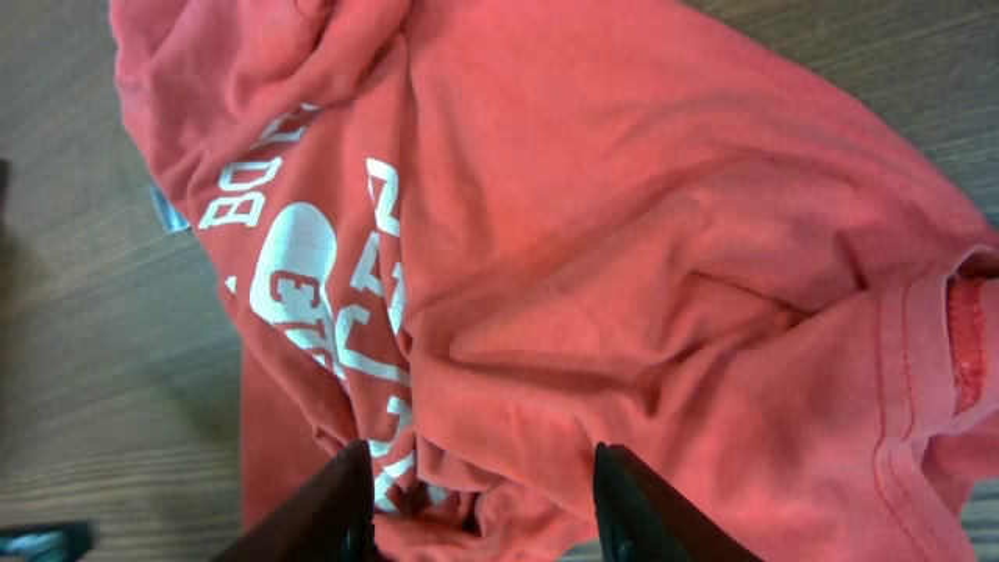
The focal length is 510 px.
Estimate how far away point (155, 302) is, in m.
0.33
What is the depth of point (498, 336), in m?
0.22
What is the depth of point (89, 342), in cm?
34.7
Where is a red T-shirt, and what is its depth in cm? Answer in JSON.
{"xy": [573, 234], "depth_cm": 22.7}
